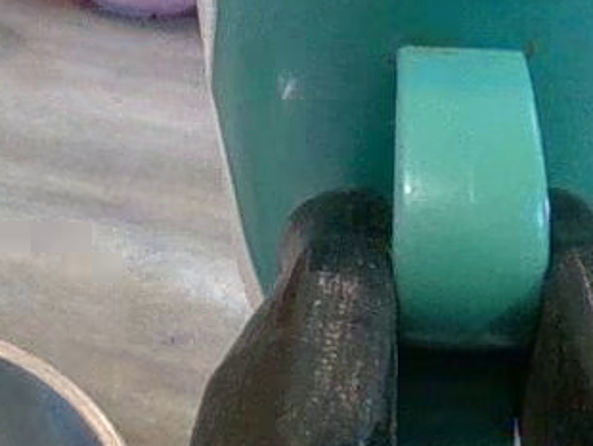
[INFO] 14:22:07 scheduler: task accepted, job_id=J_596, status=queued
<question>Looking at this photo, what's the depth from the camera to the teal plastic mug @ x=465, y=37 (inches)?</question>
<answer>3.4</answer>
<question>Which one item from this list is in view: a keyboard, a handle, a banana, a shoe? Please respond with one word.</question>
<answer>Handle</answer>
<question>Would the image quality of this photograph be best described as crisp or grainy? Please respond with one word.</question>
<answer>Grainy</answer>
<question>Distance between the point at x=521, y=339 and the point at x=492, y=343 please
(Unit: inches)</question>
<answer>0.1</answer>
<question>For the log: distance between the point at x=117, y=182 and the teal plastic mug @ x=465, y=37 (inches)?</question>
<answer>10.0</answer>
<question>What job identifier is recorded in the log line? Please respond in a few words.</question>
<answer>J_596</answer>
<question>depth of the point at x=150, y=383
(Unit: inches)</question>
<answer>9.1</answer>
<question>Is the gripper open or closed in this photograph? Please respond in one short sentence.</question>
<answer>The gripper is partly open, with a dark finger on either side of the green part.</answer>
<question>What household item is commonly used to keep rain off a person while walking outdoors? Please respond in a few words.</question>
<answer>An umbrella</answer>
